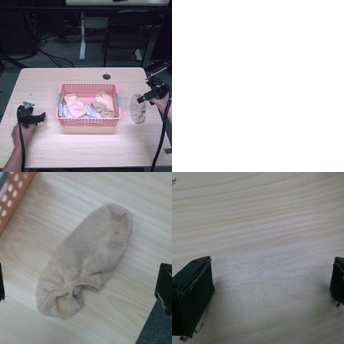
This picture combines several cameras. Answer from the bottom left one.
what length is the beige sock located at (86, 259)
Measure in mm. Tell me briefly.
It comes to about 174 mm.
What width must the gripper clear to close on the beige sock located at (86, 259)? Measure in mm. Tell me briefly.
roughly 81 mm
what depth is the beige sock located at (86, 259) at
Measure in mm. Tell me briefly.
That's 216 mm.
